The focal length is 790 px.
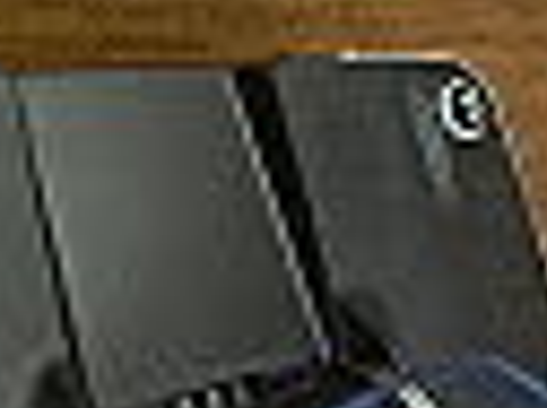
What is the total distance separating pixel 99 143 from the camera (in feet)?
1.86

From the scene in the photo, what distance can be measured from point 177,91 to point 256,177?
90 mm

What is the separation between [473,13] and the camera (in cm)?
100.3

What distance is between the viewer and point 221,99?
627mm

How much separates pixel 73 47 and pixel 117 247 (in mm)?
325

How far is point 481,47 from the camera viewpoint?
100.2 centimetres

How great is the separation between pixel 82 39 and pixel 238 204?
308mm

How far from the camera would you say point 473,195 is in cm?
65.8

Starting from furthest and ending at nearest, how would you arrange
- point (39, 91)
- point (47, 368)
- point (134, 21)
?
point (134, 21) > point (39, 91) > point (47, 368)

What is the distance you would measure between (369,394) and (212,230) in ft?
0.60

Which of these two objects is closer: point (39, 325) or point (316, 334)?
point (39, 325)

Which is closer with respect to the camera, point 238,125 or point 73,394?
point 73,394

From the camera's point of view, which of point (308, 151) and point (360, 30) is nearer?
point (308, 151)

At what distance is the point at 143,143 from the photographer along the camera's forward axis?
1.907 ft

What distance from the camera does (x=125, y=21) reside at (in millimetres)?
818

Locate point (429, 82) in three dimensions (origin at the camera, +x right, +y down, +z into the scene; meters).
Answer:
(0.134, -0.105, 0.670)

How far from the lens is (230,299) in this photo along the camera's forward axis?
56.1 centimetres

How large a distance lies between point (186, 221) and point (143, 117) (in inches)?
3.42

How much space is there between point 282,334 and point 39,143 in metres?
0.21

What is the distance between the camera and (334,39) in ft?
3.03

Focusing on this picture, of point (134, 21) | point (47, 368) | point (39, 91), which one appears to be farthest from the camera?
point (134, 21)

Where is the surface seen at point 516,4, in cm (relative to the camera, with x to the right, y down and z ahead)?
(32.4, -26.7, 103.2)

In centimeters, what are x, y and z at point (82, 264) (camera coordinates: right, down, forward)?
(-12.5, 4.0, 52.5)
